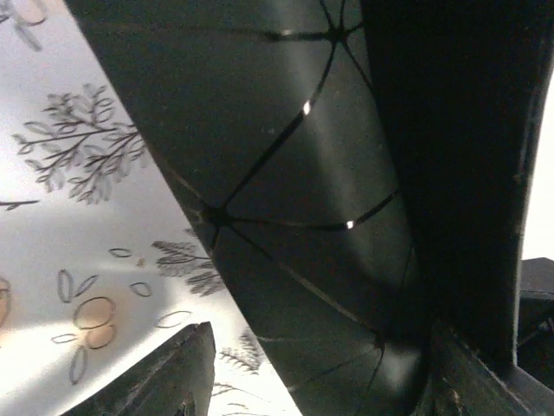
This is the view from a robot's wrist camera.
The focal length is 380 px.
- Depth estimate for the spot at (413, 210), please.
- approximately 3.1 inches
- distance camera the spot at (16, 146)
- approximately 3.0 inches
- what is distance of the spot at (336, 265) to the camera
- approximately 2.9 inches
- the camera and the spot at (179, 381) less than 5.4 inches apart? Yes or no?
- yes
